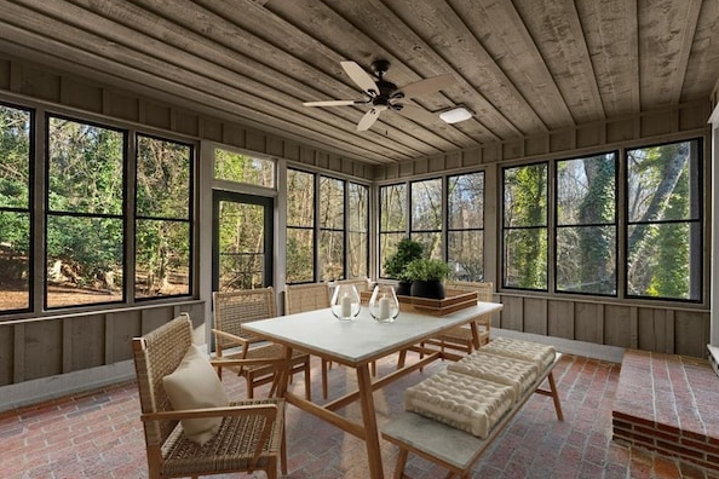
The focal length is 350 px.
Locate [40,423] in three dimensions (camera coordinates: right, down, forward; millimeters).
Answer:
(-2440, 1414, 2664)

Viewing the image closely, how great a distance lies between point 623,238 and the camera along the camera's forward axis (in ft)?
13.7

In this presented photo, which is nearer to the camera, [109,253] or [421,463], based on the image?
[421,463]

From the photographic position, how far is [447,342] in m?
3.76

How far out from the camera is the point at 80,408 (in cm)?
293

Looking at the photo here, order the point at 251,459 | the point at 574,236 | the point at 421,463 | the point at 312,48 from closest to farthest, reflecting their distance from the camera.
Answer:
1. the point at 251,459
2. the point at 421,463
3. the point at 312,48
4. the point at 574,236

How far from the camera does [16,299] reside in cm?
297

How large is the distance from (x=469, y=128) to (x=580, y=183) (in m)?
1.60

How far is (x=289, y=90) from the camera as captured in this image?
11.2 ft

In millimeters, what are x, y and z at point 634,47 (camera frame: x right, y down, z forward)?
(2089, -1454, 2671)

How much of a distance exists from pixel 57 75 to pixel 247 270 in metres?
2.68

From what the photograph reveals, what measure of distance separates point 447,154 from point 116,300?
15.8 feet

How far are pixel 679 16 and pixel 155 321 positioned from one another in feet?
16.5

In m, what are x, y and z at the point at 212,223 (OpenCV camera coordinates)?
(-1.77, -0.20, 4.23)

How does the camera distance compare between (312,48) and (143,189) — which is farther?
(143,189)

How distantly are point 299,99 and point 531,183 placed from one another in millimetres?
3322

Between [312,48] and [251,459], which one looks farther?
[312,48]

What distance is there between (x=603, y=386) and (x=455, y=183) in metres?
3.32

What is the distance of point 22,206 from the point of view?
9.86 feet

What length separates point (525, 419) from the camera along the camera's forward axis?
2.78 metres

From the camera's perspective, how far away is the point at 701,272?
3.69m

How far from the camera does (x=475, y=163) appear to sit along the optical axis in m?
5.31

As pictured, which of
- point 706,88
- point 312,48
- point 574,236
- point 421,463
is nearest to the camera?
point 421,463
